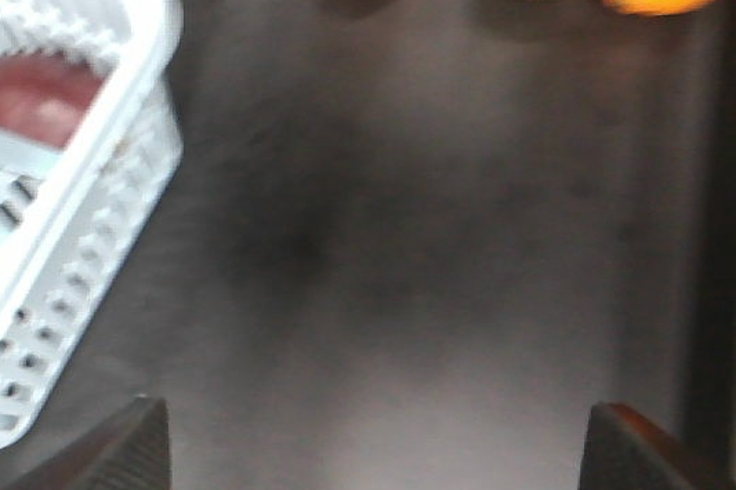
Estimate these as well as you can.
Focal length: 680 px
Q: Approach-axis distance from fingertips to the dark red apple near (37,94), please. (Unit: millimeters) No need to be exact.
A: 294 millimeters.
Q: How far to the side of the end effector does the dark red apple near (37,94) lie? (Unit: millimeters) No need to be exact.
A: Left by 189 millimeters.
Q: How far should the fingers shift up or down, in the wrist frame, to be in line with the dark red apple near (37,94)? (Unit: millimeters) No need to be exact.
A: Up by 28 millimeters.
